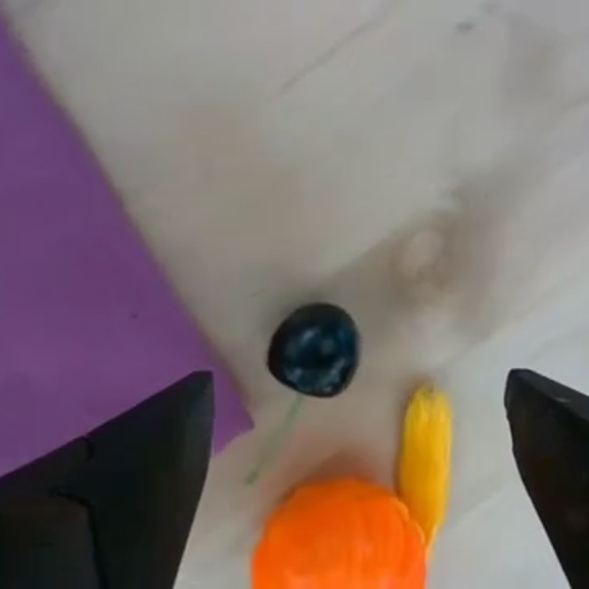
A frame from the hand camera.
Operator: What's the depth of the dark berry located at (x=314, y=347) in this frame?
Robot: roughly 141 mm
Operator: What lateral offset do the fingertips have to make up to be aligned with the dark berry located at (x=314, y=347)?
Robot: left by 6 mm
